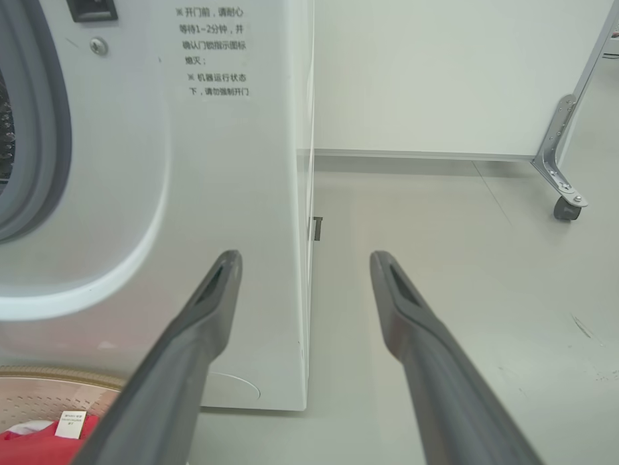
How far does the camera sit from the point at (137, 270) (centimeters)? 22.3 cm
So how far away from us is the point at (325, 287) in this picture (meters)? 0.572 m
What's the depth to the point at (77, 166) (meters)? 0.188 m
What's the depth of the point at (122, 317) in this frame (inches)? 10.2 in
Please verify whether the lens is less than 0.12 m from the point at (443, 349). Yes
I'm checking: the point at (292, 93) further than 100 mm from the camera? Yes
